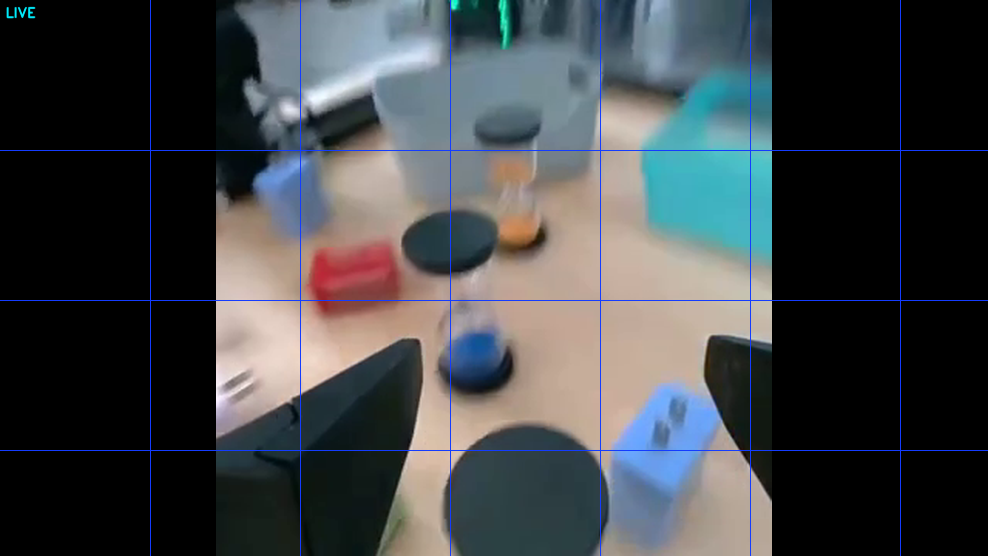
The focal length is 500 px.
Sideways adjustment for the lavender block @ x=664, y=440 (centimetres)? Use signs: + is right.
4.5
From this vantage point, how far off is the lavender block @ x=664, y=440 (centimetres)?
19.8
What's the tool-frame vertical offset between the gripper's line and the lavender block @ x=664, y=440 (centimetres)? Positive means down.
7.5
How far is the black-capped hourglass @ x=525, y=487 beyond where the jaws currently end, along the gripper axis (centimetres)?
1.5
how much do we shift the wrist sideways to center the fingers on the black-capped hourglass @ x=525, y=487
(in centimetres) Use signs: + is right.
-1.0
